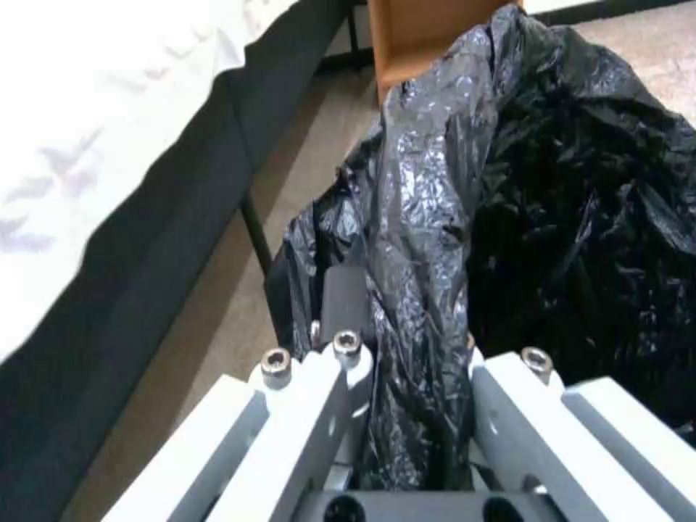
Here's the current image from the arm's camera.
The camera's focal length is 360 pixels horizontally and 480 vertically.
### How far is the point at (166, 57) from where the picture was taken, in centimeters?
Roughly 30.1 centimeters.

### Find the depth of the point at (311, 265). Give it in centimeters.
The depth is 13.7 centimeters.

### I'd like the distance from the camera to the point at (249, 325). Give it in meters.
Looks like 0.639 meters.

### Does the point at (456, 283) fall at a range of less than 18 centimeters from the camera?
yep

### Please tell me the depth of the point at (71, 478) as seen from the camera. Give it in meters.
Looks like 0.273 meters.

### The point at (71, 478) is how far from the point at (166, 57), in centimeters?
Approximately 26.6 centimeters.

